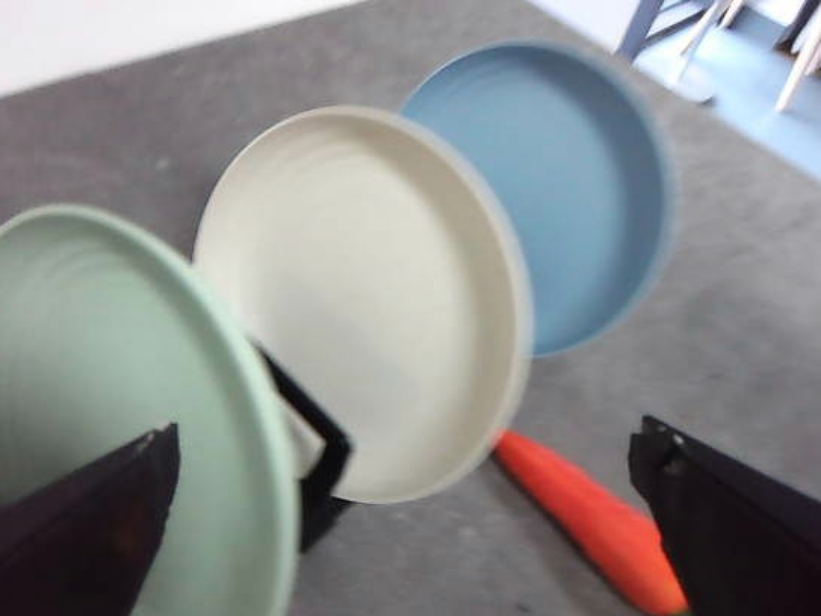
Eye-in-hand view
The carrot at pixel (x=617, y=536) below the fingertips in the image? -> yes
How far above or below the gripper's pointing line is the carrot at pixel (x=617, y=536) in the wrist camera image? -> 0.184m down
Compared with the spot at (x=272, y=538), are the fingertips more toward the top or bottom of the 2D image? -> top
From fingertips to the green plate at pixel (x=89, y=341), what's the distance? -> 0.194m
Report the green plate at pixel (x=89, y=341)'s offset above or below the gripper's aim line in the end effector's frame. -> 0.040m down
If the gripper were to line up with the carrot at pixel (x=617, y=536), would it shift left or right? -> right
